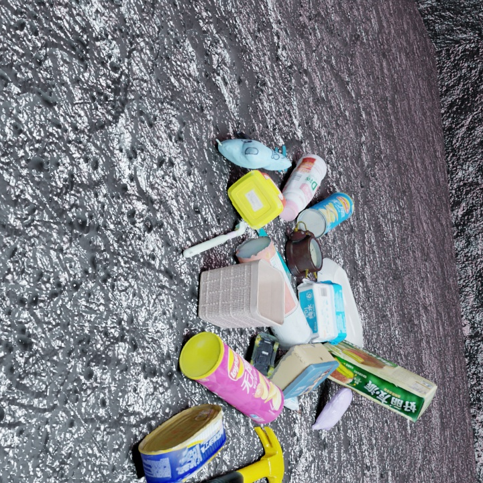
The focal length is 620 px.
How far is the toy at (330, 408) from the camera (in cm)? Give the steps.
Edge pixels: (348, 388), (320, 429)
Real span ≈ 10.4 cm
Apparent span = √((348 - 320)² + (429 - 388)²) = 50 px
Depth = focal length × real span / apparent span = 620 × 10.4 / 50 = 129.0 cm
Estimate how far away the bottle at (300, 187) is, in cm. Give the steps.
Edge pixels: (318, 155), (283, 220)
Real span ≈ 15.7 cm
Apparent span = √((318 - 283)² + (220 - 155)²) = 74 px
Depth = focal length × real span / apparent span = 620 × 15.7 / 74 = 131.5 cm
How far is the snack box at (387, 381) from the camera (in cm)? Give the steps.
Edge pixels: (324, 344), (432, 397)
Real span ≈ 25.5 cm
Apparent span = √((432 - 324)² + (397 - 344)²) = 120 px
Depth = focal length × real span / apparent span = 620 × 25.5 / 120 = 131.8 cm
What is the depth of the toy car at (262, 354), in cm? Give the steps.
Edge pixels: (269, 333), (260, 372)
Real span ≈ 6.8 cm
Apparent span = √((269 - 260)² + (372 - 333)²) = 40 px
Depth = focal length × real span / apparent span = 620 × 6.8 / 40 = 105.4 cm
